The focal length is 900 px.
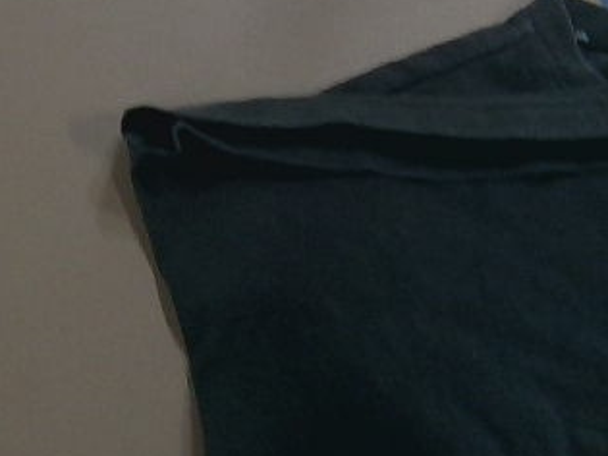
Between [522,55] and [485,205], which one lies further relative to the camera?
[522,55]

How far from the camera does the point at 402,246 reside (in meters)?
0.318

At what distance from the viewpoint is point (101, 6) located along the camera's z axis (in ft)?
1.123

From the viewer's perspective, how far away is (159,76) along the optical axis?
333 millimetres

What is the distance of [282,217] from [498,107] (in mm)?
105

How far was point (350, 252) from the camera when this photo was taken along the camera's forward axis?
0.311 metres

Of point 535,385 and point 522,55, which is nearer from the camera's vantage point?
point 535,385

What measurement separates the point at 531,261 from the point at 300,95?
0.344 feet

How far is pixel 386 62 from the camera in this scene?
359 millimetres

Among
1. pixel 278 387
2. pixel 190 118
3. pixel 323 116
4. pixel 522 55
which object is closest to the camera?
pixel 278 387

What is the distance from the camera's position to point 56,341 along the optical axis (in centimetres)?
27.7

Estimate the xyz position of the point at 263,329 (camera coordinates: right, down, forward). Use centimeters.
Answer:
(-1.3, 3.3, 28.9)

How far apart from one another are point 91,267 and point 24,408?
0.167 ft

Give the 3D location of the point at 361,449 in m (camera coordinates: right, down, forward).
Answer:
(0.017, 0.067, 0.277)

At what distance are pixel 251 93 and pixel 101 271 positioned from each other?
3.68 inches

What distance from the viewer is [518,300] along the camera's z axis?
0.317 meters

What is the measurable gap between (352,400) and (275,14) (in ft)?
0.529

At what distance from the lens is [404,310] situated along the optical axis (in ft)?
1.000

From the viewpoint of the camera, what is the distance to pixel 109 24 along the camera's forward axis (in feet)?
1.114

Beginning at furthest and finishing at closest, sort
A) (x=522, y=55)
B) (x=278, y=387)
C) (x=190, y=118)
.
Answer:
(x=522, y=55) → (x=190, y=118) → (x=278, y=387)

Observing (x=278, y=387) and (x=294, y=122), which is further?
(x=294, y=122)

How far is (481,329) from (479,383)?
0.79 inches

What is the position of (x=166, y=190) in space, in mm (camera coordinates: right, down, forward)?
(-47, -13, 304)
